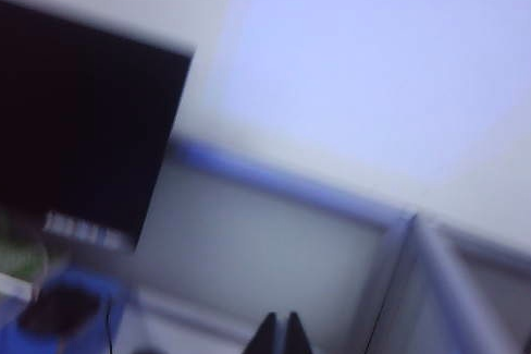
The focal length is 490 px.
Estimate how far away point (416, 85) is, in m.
0.82
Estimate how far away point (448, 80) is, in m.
0.82
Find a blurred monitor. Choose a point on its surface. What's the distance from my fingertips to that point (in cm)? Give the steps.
Where the fingertips would meet: at (280, 314), depth ≈ 9.6 cm
Blurred monitor: at (72, 124), depth ≈ 73.2 cm
Forward = object depth - fingertip depth = 73.2 - 9.6 = 63.6 cm
Right of the fingertips ≈ -36.6 cm
Down from the fingertips ≈ -3.3 cm
Distance = √(forward² + right² + down²) = √(63.6² + (-36.6)² + (-3.3)²) = 73.5 cm
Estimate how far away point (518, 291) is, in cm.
85.0
